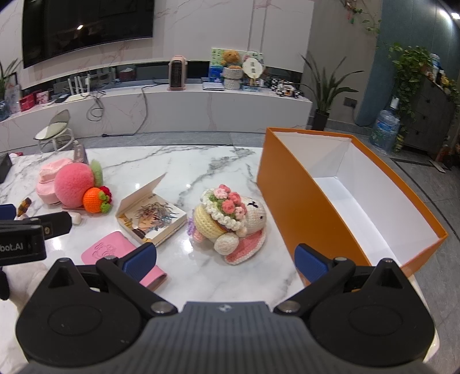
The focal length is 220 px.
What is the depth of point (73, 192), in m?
0.287
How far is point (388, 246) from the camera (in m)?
0.318
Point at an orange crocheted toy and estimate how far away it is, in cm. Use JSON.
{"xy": [96, 199], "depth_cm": 30.6}
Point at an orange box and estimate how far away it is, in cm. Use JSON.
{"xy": [347, 208], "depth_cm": 39.2}
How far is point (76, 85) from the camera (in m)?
1.237
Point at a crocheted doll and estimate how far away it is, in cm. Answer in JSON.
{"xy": [218, 220], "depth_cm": 25.0}
